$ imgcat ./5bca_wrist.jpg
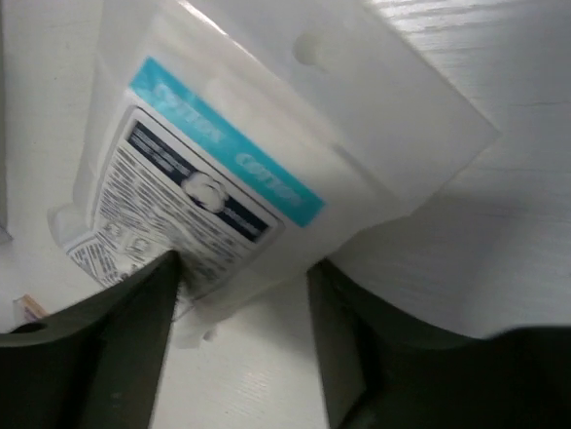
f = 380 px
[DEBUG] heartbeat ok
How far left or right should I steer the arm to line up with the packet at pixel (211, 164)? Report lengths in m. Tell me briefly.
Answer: For the packet at pixel (211, 164): 0.008 m to the left.
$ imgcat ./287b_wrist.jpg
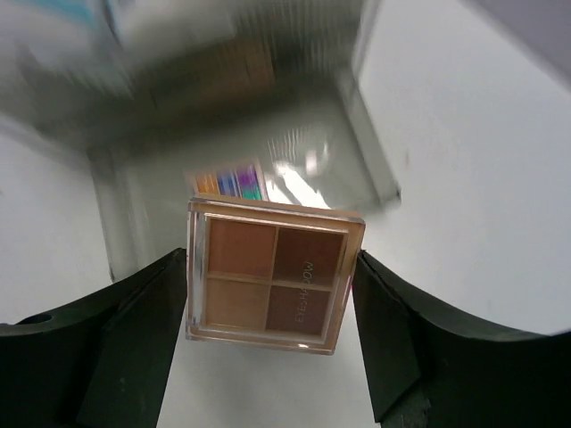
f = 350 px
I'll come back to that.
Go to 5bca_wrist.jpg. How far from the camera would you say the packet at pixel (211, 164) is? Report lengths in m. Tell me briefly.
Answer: 0.109 m from the camera.
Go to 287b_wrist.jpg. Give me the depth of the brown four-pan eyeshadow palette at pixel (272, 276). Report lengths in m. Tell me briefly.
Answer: Its depth is about 0.139 m.
